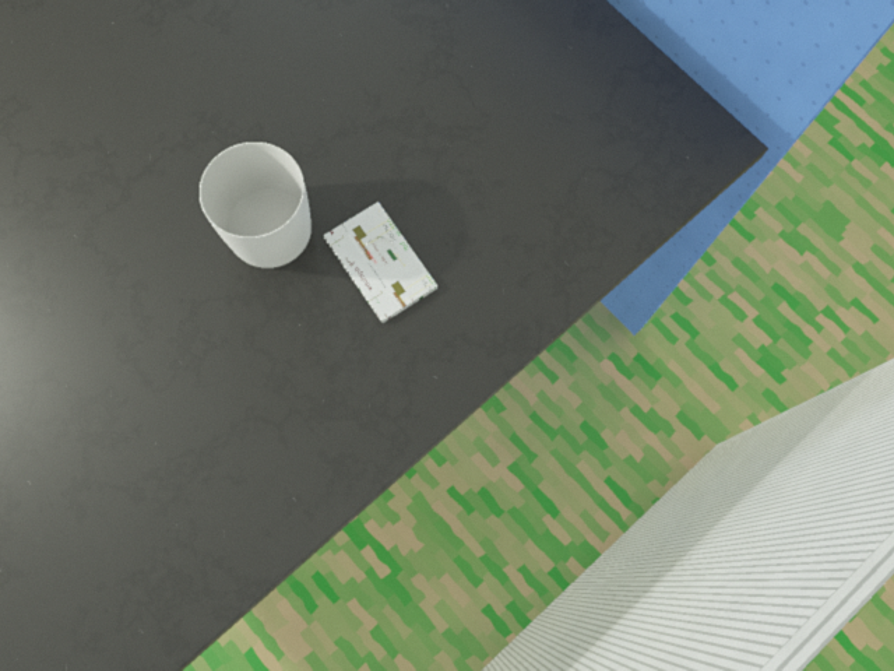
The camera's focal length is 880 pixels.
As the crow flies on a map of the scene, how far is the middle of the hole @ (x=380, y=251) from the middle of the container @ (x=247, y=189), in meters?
0.138 m

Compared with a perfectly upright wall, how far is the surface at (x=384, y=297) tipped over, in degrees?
90 degrees

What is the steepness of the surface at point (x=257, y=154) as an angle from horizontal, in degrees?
88 degrees

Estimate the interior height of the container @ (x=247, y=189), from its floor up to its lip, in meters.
0.102 m

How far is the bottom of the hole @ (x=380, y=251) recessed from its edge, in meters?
0.003 m

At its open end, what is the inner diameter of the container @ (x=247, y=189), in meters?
0.110 m

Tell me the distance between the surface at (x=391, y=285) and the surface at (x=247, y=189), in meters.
0.210 m

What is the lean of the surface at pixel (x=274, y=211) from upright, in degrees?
90 degrees

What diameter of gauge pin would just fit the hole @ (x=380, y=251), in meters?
0.038 m

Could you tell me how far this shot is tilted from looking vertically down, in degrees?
16 degrees

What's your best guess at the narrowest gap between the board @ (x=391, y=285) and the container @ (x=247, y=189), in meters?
0.017 m

